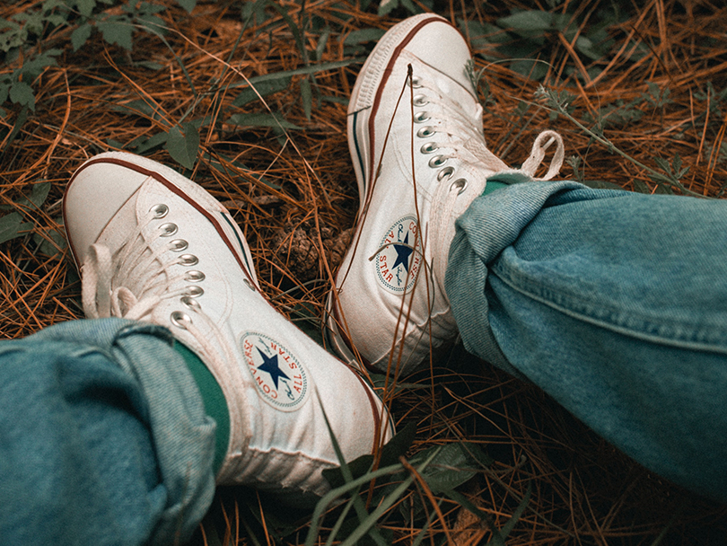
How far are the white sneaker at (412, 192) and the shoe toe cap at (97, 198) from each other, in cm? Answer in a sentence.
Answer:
The segment joining the white sneaker at (412, 192) and the shoe toe cap at (97, 198) has a length of 26.8 centimeters.
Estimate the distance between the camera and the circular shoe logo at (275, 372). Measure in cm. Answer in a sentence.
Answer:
The range from the camera to the circular shoe logo at (275, 372) is 39.6 centimeters.
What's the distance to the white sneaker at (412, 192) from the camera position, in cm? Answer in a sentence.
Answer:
Along the camera's viewing axis, the white sneaker at (412, 192) is 49.7 centimeters out.
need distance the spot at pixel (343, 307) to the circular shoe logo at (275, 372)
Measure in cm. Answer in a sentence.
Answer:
As the crow flies, the spot at pixel (343, 307) to the circular shoe logo at (275, 372) is 10.5 centimeters.
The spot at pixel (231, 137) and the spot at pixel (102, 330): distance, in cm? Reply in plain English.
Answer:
Straight-line distance, the spot at pixel (231, 137) to the spot at pixel (102, 330): 31.4 centimeters.
